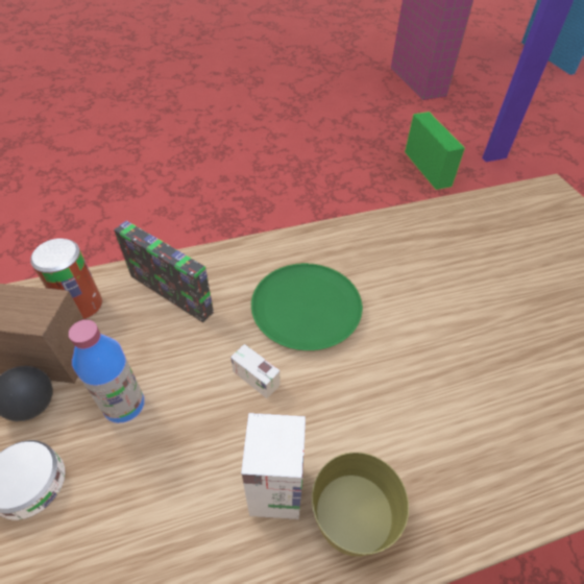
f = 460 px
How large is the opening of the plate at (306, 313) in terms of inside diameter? 17.2 centimeters
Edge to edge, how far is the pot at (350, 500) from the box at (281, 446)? 1.2 centimeters
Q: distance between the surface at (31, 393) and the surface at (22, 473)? 9.6 centimeters
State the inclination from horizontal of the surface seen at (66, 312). 90°
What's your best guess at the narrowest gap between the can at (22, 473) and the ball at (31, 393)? 3.1 centimeters
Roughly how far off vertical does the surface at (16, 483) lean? 90°
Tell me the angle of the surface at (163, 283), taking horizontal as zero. 90°
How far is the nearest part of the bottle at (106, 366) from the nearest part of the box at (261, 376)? 12.7 centimeters
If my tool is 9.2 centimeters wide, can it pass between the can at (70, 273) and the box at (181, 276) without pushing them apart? no
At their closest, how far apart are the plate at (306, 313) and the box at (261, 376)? 4.4 centimeters
